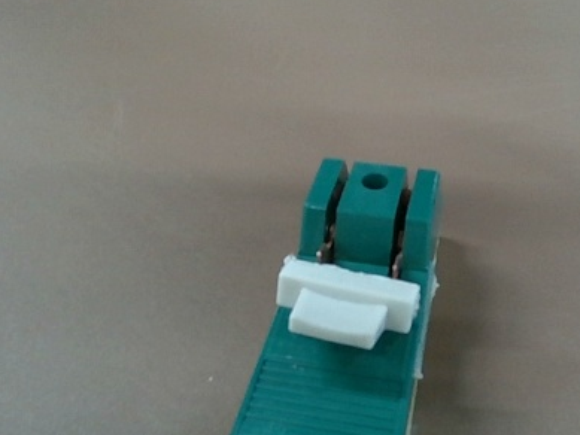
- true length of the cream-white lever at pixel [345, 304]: 3.7 centimetres
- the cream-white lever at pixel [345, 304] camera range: 15.2 centimetres
